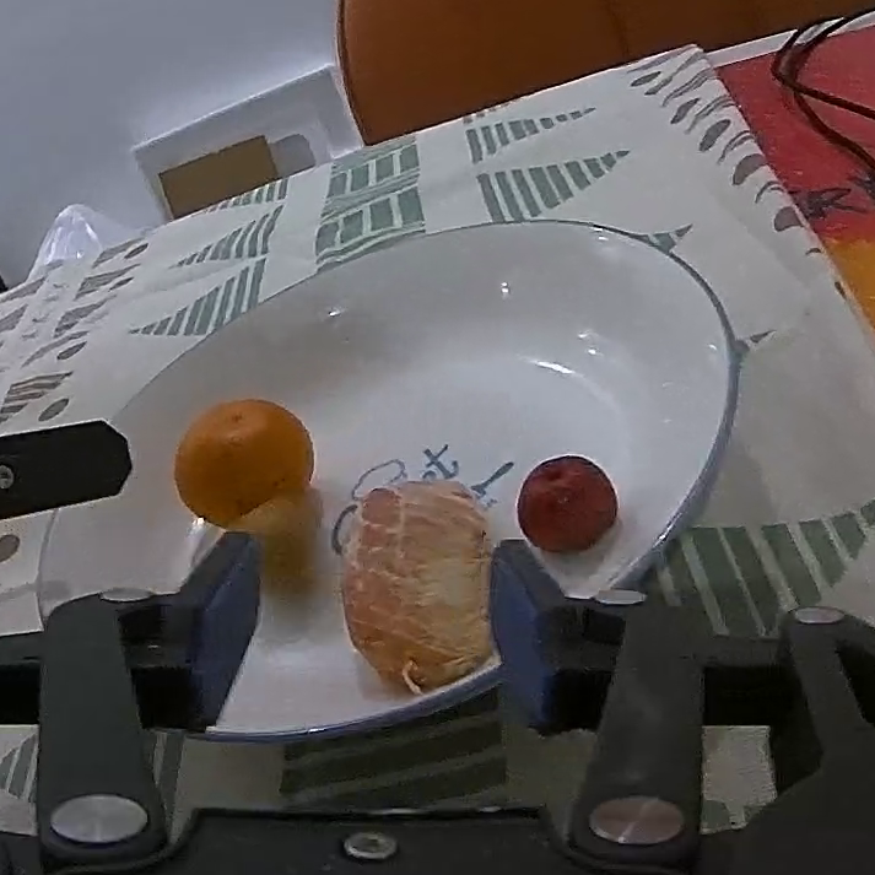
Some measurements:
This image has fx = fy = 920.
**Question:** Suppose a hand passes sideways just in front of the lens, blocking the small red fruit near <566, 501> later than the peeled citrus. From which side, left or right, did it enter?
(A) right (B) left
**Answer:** B

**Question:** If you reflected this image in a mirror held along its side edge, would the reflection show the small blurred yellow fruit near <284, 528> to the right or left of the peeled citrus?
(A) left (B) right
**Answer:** B

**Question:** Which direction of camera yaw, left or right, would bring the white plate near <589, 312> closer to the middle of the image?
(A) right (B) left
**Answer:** A

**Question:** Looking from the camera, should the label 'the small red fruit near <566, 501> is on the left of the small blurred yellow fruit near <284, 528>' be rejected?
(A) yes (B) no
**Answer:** A

